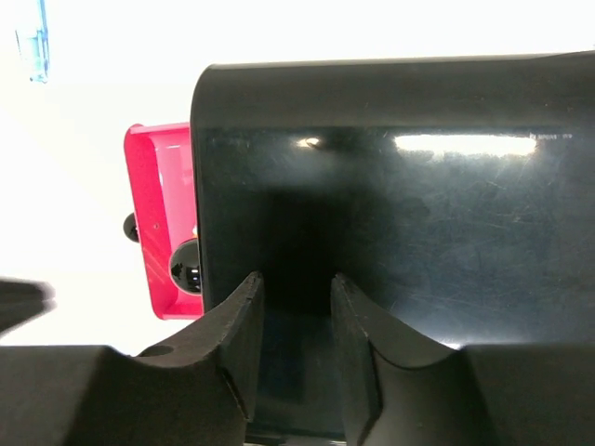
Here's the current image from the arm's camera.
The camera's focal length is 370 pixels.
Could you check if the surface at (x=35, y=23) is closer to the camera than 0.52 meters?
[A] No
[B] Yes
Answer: [B]
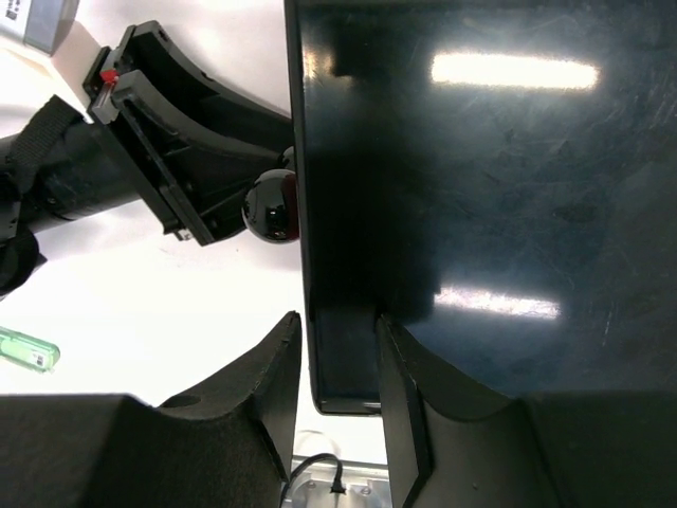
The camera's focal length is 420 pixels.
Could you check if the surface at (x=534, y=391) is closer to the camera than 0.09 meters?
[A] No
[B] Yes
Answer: [A]
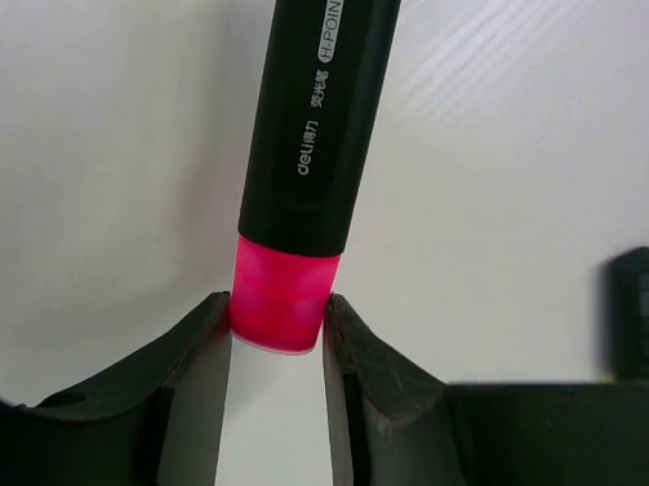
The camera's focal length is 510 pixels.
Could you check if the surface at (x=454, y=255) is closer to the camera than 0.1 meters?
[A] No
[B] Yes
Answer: [A]
